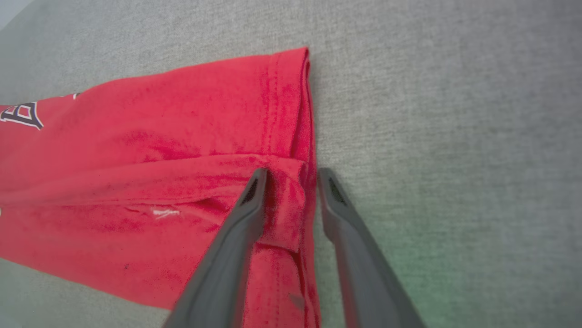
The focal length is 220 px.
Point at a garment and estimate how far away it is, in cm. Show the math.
Pixel: (134, 154)
Edges: (154, 74), (160, 306)
Size in pixels = sqrt((160 - 154)^2 + (306 - 74)^2) = 232 px
Actual size: about 14.4 cm
Distance from the camera = focal length * actual size / size in pixels = 220 * 14.4 / 232 = 13.7 cm
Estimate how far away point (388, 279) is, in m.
0.060
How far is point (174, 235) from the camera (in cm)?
13.0
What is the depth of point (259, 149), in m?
0.115
